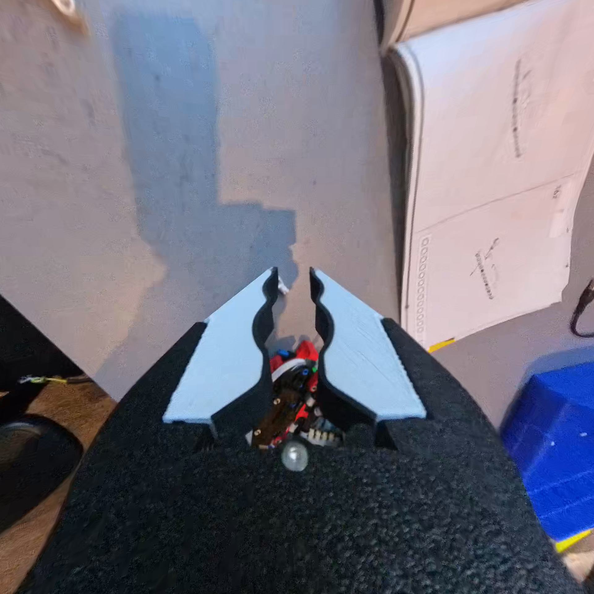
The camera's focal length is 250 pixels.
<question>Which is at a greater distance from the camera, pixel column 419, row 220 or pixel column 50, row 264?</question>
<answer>Pixel column 419, row 220</answer>
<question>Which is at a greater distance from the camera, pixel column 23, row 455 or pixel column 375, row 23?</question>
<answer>Pixel column 23, row 455</answer>
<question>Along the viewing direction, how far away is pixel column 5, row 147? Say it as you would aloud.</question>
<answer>One hundred thirty millimetres</answer>
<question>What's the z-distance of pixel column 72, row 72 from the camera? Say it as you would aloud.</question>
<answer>One hundred twenty-six millimetres</answer>
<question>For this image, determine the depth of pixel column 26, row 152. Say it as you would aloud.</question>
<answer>One hundred thirty-three millimetres</answer>
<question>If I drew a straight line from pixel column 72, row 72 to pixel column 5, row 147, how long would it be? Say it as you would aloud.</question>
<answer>Fifty-two millimetres</answer>
